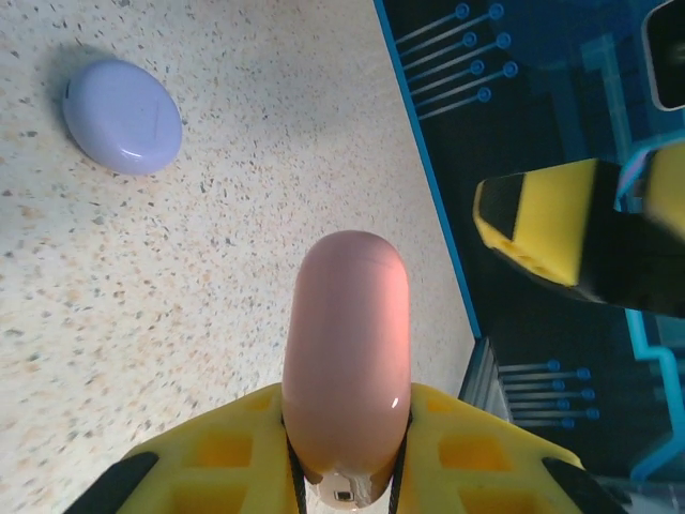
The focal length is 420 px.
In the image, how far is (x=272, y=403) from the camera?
0.255ft

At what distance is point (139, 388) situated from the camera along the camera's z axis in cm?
17.4

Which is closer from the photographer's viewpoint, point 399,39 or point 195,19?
point 195,19

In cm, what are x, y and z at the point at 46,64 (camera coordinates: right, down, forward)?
(-12.0, -7.7, 16.7)

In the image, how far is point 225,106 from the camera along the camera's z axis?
0.829 feet

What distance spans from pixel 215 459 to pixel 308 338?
26 mm

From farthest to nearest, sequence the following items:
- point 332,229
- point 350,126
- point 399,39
point 399,39, point 350,126, point 332,229

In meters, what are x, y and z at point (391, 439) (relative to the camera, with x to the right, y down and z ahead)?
(0.007, 0.028, 0.063)

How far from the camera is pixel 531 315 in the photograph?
638mm

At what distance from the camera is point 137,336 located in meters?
0.178

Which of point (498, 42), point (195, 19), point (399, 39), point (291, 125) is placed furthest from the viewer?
point (399, 39)

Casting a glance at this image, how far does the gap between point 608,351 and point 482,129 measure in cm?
37.6

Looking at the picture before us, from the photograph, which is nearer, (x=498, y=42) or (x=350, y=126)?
(x=350, y=126)

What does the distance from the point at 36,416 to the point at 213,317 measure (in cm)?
8.6

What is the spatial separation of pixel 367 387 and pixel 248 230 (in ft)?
0.663

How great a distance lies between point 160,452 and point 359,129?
1.262ft

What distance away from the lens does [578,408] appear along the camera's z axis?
25.90 inches

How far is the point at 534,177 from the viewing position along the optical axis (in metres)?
0.174

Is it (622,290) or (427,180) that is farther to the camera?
(427,180)

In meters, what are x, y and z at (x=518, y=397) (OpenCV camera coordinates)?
(0.295, 0.237, 0.694)

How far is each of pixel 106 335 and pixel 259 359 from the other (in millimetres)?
89

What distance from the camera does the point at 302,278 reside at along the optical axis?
2.85 inches

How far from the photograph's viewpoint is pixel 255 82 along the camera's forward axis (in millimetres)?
283
